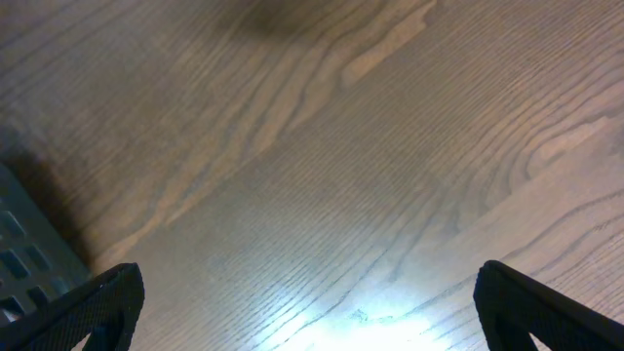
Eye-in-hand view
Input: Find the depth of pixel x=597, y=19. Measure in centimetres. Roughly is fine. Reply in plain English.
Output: The range from the camera to pixel x=597, y=19 is 30 cm.
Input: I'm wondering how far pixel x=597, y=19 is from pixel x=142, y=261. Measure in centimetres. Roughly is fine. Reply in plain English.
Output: As the crow flies, pixel x=142, y=261 to pixel x=597, y=19 is 50 cm.
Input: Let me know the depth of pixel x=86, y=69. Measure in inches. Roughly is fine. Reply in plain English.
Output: The distance from the camera to pixel x=86, y=69 is 12 in.
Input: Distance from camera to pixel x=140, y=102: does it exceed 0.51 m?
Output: Nope
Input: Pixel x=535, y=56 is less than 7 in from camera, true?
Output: Nope
